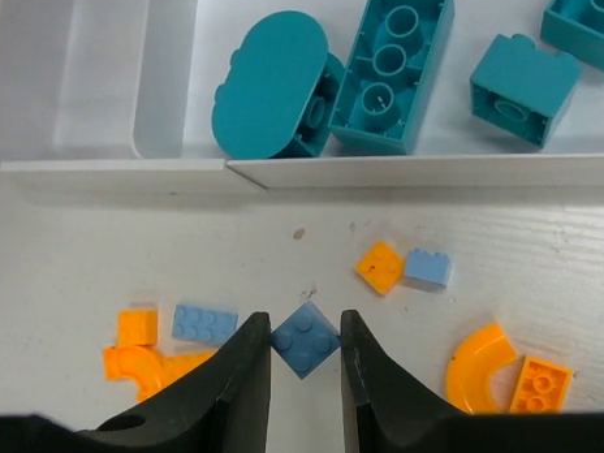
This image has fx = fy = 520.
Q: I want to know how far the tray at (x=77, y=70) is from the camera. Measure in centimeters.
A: 27.8
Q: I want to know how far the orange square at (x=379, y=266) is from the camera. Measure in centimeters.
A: 20.6
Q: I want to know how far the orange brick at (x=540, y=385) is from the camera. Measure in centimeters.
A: 18.3
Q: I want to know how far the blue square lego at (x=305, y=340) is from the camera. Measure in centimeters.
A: 15.0
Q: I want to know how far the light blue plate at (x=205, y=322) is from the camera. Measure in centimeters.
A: 23.5
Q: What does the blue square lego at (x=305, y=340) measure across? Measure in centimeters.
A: 1.8
